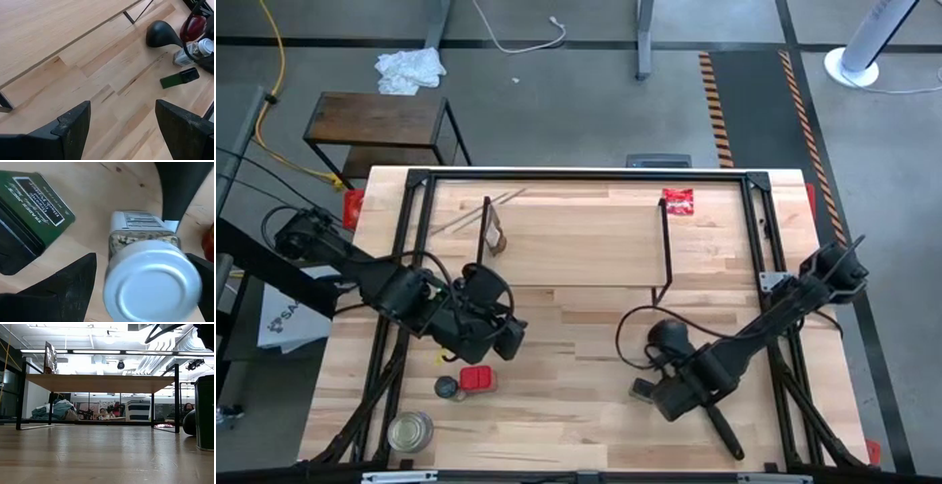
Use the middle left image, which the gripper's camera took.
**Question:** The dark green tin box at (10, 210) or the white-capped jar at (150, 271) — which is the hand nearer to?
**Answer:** white-capped jar

